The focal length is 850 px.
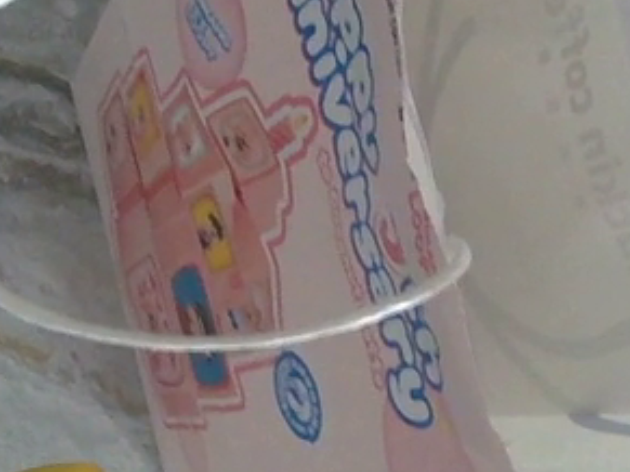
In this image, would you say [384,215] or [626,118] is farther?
[626,118]

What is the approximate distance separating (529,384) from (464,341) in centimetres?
18.8

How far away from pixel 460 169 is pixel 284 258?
11.6 cm

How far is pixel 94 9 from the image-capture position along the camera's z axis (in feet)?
1.457

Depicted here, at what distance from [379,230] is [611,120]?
0.357 ft

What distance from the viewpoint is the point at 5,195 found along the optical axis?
16.24 inches

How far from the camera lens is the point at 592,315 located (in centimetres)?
29.2

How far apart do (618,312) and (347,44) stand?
146mm

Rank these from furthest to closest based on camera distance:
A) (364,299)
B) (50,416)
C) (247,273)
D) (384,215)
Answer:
1. (50,416)
2. (247,273)
3. (364,299)
4. (384,215)

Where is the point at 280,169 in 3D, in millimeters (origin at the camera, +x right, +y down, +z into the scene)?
(-10, -19, 248)

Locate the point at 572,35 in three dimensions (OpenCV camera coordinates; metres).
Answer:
(0.086, -0.067, 0.274)

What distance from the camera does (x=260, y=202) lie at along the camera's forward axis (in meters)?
0.262

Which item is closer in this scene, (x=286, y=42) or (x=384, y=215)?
(x=384, y=215)

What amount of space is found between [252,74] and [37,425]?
22.8 cm

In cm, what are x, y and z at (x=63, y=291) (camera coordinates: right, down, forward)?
(-11.7, 2.5, 41.4)

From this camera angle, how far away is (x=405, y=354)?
0.205 meters

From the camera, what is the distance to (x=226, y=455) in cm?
32.9

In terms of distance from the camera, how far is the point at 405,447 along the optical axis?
0.697 feet

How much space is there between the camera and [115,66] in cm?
36.1

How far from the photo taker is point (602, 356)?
29.2cm

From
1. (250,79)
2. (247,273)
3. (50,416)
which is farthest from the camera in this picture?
(50,416)

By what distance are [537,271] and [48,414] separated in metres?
0.232

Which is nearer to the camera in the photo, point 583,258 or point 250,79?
point 250,79
